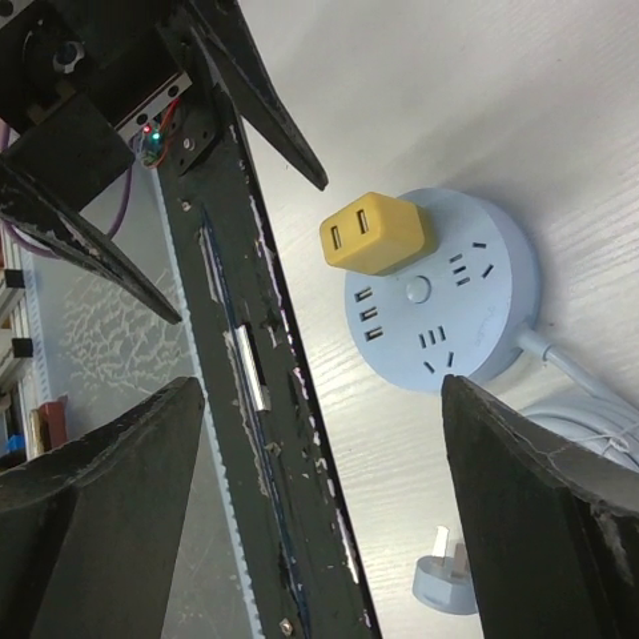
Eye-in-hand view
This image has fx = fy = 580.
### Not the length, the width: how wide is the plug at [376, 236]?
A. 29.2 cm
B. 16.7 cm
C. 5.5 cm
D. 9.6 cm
C

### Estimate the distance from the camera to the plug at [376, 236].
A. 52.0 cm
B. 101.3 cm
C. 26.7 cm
C

